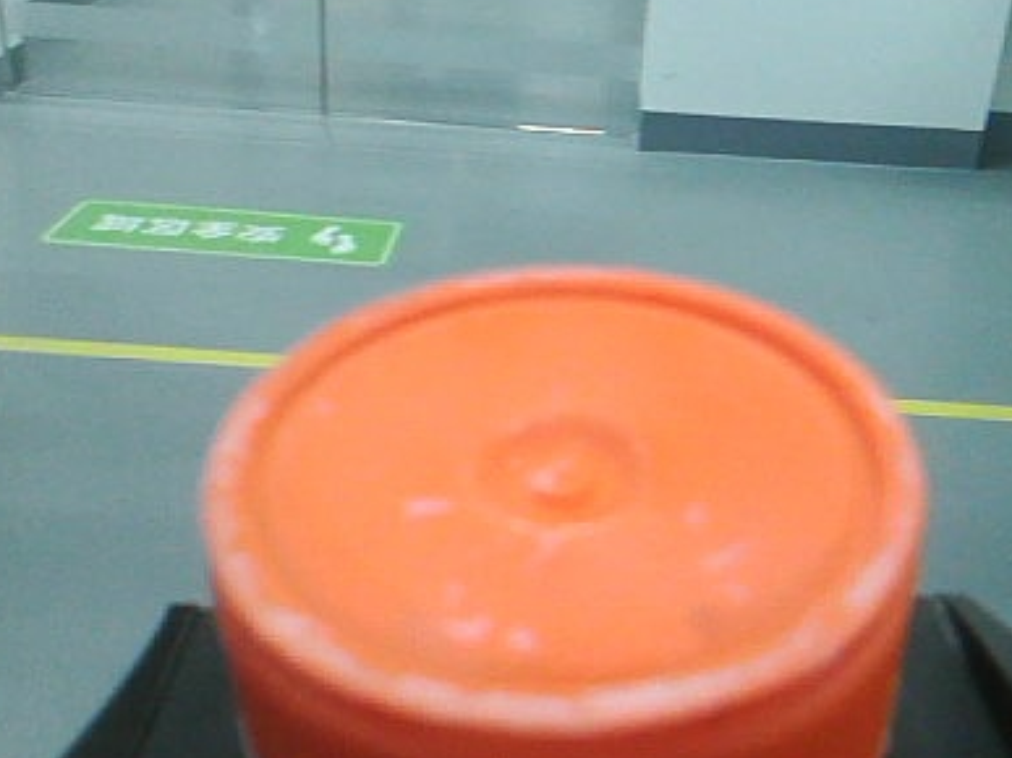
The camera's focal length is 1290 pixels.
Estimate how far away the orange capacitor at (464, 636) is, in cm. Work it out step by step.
Physical size ≈ 4.1 cm
Endpoints: (220, 636), (906, 636)
Size in pixels = 906 - 220 = 686 px
Depth = focal length * physical size / size in pixels = 1290 * 4.1 / 686 = 7.7 cm
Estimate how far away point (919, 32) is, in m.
3.567
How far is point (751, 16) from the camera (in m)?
3.554
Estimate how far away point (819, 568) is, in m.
0.076
